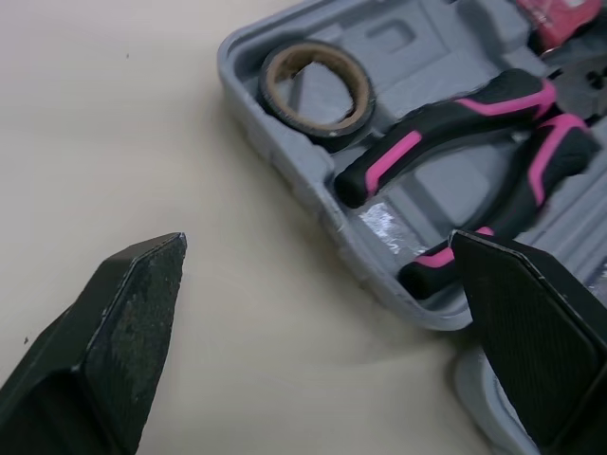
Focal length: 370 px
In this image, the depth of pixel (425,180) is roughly 12.5 cm.
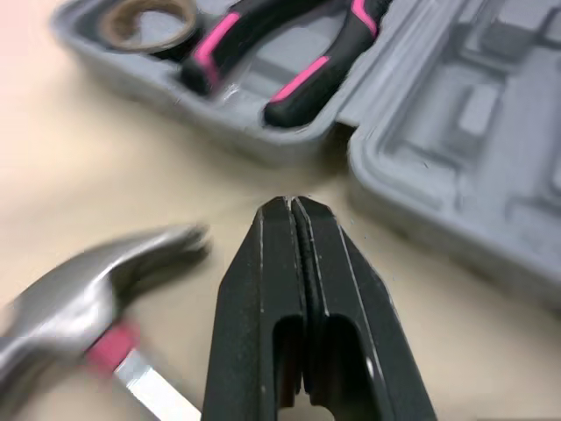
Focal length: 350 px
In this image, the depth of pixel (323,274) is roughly 6.2 cm.
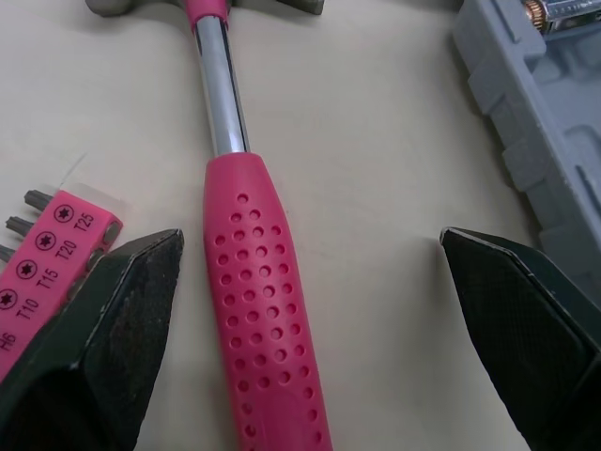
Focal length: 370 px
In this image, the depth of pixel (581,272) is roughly 9.3 cm.
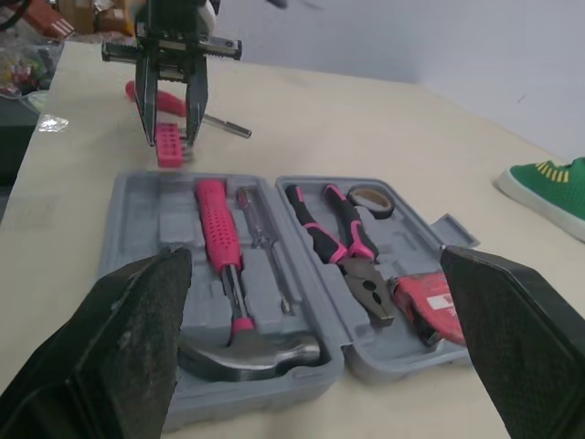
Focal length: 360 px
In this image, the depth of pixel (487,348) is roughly 7.6 cm.
